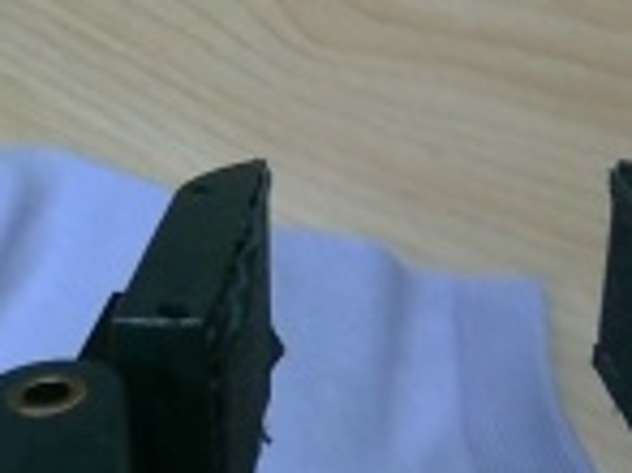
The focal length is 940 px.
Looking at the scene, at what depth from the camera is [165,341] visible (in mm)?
73

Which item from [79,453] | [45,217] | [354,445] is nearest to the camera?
[79,453]

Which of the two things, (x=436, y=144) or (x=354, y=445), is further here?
(x=436, y=144)

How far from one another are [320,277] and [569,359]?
0.049 m

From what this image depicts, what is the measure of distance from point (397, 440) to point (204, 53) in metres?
0.110

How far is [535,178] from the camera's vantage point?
194 millimetres

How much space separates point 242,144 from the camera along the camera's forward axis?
210 mm

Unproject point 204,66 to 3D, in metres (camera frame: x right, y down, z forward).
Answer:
(-0.027, -0.041, 0.225)

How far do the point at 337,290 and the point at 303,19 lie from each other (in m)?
0.080

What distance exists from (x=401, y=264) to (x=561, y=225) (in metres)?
0.033

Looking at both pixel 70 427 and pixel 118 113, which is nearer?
pixel 70 427

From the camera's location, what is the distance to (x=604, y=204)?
7.41 inches

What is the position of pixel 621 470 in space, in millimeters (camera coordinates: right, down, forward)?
(52, 40, 159)

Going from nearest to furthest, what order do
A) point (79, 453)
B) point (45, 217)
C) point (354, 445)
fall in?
1. point (79, 453)
2. point (354, 445)
3. point (45, 217)

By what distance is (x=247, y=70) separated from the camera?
22.2 centimetres

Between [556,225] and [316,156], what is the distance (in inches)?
2.13

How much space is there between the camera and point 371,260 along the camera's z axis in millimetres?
185

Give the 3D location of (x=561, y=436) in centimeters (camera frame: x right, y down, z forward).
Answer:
(4.2, 3.4, 16.1)

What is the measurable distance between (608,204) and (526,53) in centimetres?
4.5

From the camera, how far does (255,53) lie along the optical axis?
225 mm

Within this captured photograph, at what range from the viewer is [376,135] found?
0.677 ft

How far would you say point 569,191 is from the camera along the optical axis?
19.1 centimetres
